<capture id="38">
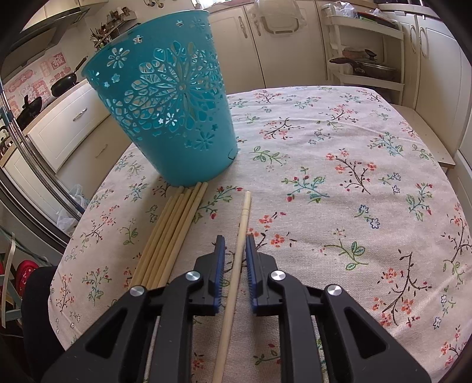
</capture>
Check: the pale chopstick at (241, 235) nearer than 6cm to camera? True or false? false
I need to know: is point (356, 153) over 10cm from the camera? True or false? true
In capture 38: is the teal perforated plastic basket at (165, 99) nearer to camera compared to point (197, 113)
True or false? true
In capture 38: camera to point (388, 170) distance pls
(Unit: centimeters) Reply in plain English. About 13.3cm.
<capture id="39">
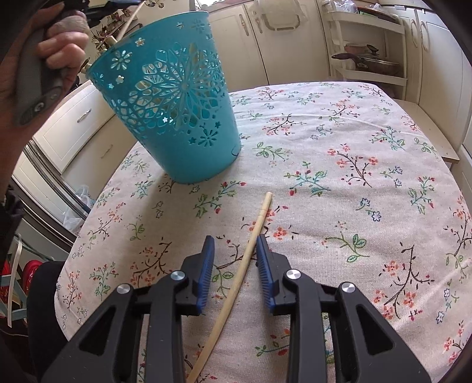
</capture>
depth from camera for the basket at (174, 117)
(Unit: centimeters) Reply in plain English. Estimated at 13.2cm.
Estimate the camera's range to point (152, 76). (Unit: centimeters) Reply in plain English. About 9.8cm from the camera.
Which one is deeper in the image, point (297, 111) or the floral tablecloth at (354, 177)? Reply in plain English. Point (297, 111) is further.
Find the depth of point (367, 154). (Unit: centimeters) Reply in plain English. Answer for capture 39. Roughly 14.7cm from the viewpoint.
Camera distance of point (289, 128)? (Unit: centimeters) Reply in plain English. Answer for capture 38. Depth: 21.5cm.
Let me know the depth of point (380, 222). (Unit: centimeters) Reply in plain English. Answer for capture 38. The camera is 10.8cm from point (380, 222).
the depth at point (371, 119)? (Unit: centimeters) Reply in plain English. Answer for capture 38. About 18.5cm from the camera.
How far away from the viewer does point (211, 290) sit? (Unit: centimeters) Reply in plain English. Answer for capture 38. 7.2cm, roughly.
